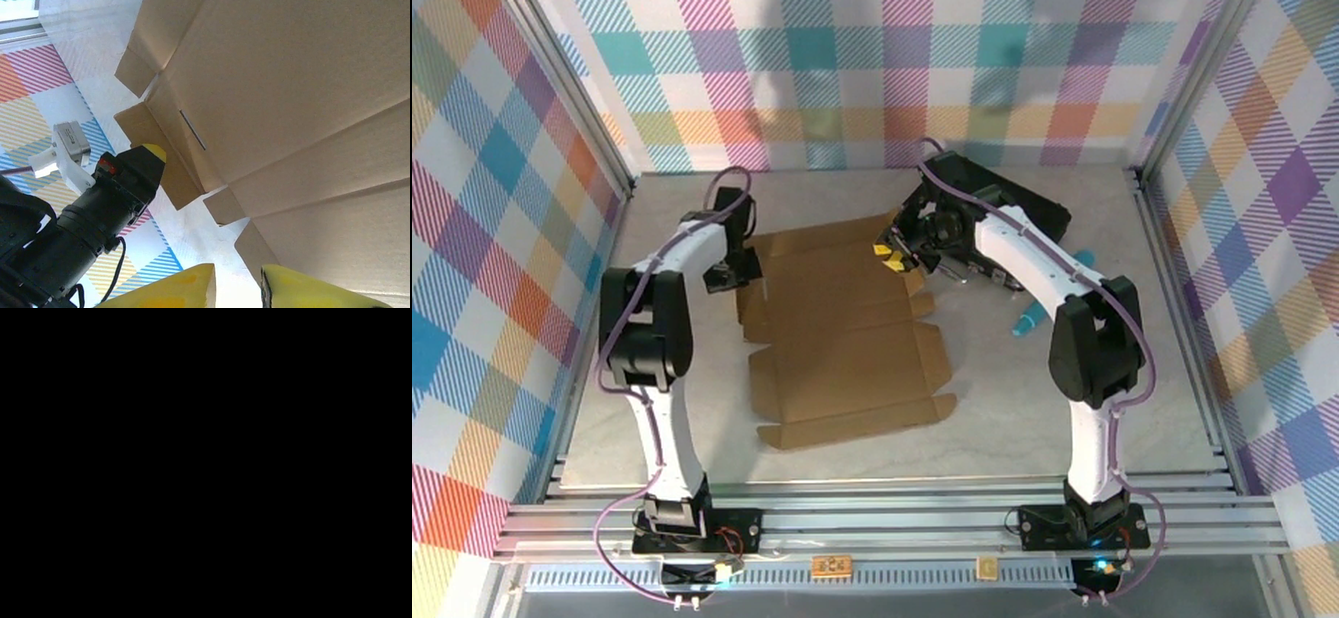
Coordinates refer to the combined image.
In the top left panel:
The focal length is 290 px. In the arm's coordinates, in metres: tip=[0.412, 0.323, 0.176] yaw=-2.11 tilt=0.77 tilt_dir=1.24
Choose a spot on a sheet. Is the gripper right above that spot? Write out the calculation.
Sheet: pixel (318, 86)
Going straight down, the gripper lands at: (406, 120)
Gap right in the picture ≈ -0.065 m
Gap up in the picture ≈ 0.007 m
Picture right, in the arm's axes = (cos(yaw), sin(yaw)) = (cos(-2.11), sin(-2.11)) = (-0.513, -0.858)
Picture up, in the arm's axes = (-sin(yaw), cos(yaw)) = (0.858, -0.513)
Move = gap right · picture right + gap up · picture up = -0.065 · (-0.513, -0.858) + 0.007 · (0.858, -0.513) = (0.039, 0.052) m
Goal = tip + move = (0.412, 0.323) + (0.039, 0.052) = (0.451, 0.375) m
Length of the move = √(0.039² + 0.052²) = 0.065 m
Lined up (within 0.02 m)? 0.065 ≥ 0.02, so no
